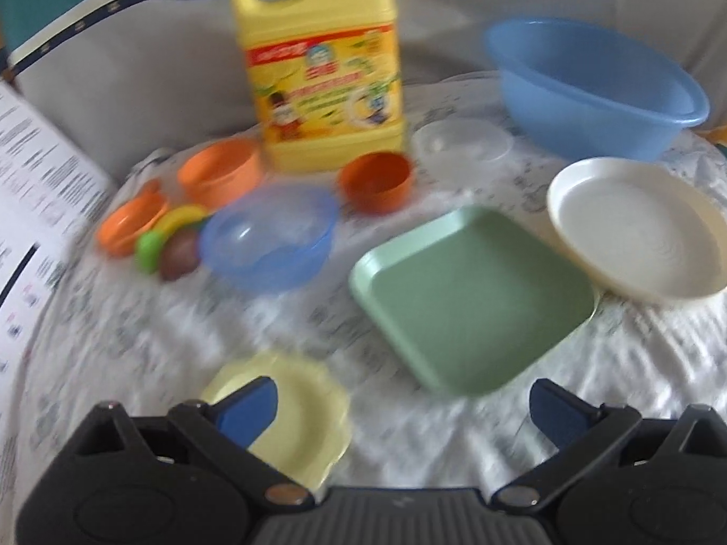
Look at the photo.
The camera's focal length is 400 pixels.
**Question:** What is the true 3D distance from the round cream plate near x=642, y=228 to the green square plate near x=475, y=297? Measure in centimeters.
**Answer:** 17.9

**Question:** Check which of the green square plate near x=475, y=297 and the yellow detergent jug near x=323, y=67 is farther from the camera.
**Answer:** yellow detergent jug

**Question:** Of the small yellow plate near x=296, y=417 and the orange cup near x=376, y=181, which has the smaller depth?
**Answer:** small yellow plate

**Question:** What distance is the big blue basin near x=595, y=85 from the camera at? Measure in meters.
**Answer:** 0.465

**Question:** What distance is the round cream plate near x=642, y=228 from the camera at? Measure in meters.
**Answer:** 0.307

